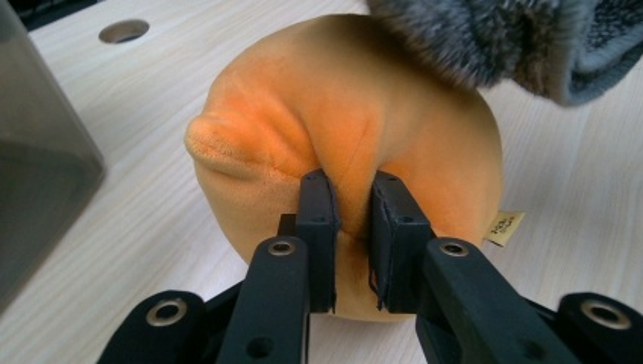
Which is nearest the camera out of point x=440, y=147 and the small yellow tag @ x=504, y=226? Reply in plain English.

Point x=440, y=147 and the small yellow tag @ x=504, y=226 differ in depth, and the closer of them is point x=440, y=147.

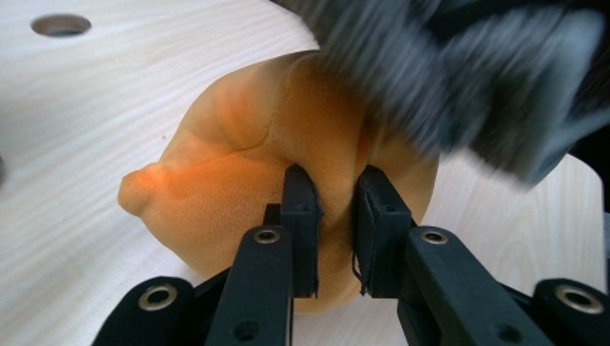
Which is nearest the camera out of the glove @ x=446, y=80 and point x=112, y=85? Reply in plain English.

The glove @ x=446, y=80 and point x=112, y=85 differ in depth, and the closer of them is the glove @ x=446, y=80.

